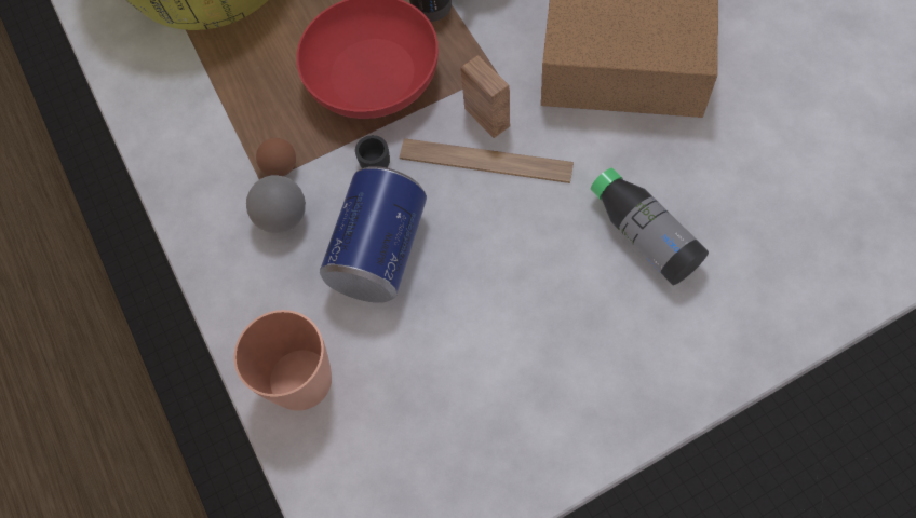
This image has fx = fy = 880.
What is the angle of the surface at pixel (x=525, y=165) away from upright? 90°
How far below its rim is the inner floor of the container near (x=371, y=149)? 1.9 cm
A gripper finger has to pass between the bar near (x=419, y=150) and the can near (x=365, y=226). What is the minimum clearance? 4.9 cm
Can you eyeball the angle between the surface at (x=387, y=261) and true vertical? 43°
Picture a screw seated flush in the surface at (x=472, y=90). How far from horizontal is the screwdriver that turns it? 0°
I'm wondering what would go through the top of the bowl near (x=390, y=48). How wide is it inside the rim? 14.3 cm
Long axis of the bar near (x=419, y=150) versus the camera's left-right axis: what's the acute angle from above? 11°
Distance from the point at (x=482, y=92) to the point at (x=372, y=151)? 13.4 cm
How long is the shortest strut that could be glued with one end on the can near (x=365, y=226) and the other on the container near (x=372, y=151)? 2.5 cm
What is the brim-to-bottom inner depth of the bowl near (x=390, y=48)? 3.7 cm
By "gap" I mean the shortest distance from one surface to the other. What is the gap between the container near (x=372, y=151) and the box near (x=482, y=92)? 9.3 cm
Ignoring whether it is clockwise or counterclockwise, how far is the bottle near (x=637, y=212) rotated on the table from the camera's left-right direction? 52°
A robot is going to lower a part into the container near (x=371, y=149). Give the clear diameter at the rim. 2.6 cm
